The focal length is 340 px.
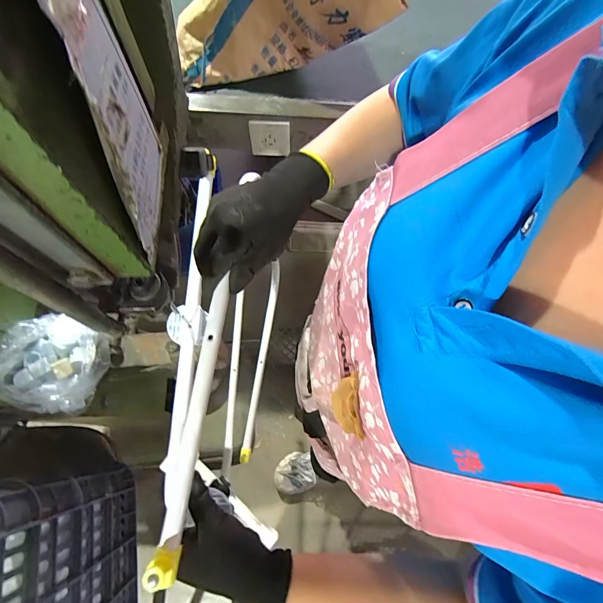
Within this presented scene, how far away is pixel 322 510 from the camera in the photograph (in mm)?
1222

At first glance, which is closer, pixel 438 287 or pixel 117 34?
pixel 117 34

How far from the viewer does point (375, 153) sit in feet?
1.21

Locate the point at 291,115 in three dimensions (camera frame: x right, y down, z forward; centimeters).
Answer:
(-2.2, -39.5, 72.0)

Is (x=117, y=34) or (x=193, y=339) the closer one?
(x=117, y=34)

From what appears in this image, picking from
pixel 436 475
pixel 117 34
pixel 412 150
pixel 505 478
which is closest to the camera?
pixel 117 34

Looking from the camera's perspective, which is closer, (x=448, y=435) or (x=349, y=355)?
(x=448, y=435)

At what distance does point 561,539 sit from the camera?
0.492 ft

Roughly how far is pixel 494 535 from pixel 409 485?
0.04 metres

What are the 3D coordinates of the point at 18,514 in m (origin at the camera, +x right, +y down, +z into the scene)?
(-0.308, 0.232, 0.368)

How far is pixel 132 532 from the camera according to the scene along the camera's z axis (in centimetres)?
60.3

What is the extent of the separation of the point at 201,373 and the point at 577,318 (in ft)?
0.94

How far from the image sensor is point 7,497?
0.35m

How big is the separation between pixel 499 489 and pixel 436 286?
0.11 meters

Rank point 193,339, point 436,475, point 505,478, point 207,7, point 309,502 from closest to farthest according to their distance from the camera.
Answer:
point 505,478 → point 436,475 → point 193,339 → point 207,7 → point 309,502

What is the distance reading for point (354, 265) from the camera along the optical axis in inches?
9.65

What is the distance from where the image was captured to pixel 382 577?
29.8 cm

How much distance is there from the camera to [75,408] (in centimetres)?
46.6

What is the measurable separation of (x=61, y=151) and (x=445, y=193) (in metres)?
0.19

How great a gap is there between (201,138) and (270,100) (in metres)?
0.18

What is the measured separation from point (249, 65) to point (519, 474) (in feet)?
2.77

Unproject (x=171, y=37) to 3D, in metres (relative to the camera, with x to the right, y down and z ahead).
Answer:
(-0.072, -0.147, 0.188)

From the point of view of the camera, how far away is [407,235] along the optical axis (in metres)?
0.21
